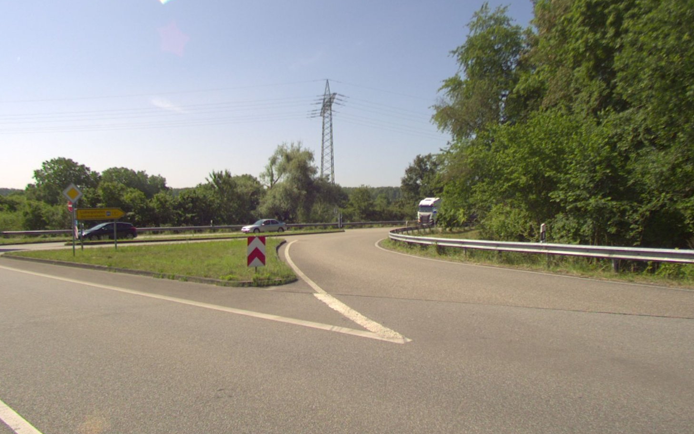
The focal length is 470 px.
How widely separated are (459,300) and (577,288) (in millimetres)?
3354

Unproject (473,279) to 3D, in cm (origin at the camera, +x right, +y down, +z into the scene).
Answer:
(320, 154, 1225)

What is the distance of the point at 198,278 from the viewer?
11884mm

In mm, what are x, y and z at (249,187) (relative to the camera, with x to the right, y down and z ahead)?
(-13793, -4070, 65780)

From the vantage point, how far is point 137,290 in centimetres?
1058

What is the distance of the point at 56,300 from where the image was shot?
361 inches

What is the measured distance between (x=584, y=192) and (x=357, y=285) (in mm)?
12640

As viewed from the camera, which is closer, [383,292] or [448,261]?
[383,292]

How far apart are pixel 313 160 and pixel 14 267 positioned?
54.1 m

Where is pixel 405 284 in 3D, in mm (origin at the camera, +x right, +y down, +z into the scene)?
(1361, 1559, 11309)

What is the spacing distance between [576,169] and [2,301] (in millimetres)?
21183

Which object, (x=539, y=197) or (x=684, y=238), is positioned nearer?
(x=684, y=238)

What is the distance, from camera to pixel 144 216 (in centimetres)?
5277

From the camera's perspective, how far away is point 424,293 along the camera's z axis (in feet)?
32.1

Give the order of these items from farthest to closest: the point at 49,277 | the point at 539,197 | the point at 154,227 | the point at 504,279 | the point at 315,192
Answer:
the point at 315,192 → the point at 154,227 → the point at 539,197 → the point at 49,277 → the point at 504,279

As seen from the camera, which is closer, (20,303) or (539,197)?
(20,303)

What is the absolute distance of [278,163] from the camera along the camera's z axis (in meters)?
66.4

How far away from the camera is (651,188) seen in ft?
60.4

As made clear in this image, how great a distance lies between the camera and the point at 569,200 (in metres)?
23.3

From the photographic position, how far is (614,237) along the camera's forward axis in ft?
70.9

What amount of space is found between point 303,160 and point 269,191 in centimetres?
720

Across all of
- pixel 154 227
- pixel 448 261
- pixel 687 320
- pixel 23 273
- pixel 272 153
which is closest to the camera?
pixel 687 320

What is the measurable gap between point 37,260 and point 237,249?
8.22m
